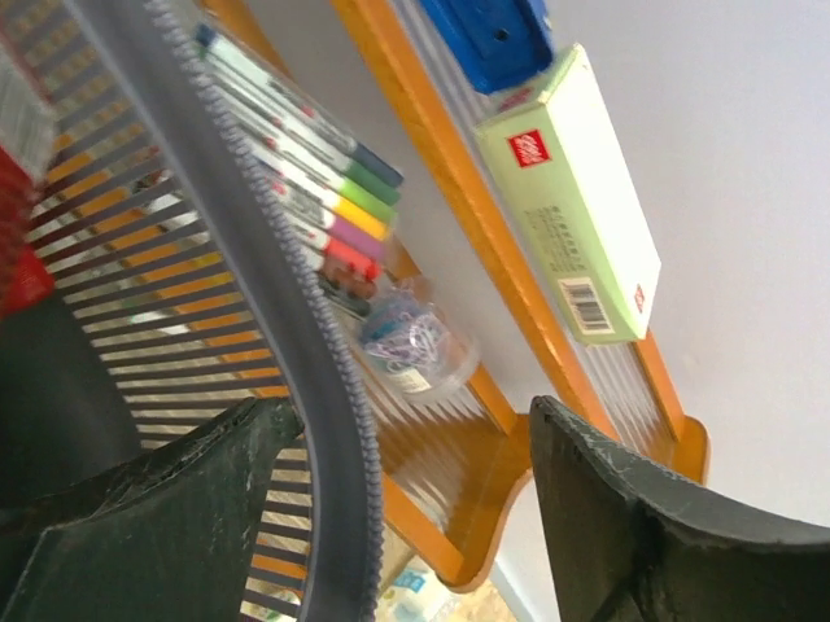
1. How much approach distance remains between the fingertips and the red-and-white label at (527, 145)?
9.7 cm along the approach axis.
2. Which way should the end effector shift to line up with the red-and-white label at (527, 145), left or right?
Hmm, right.
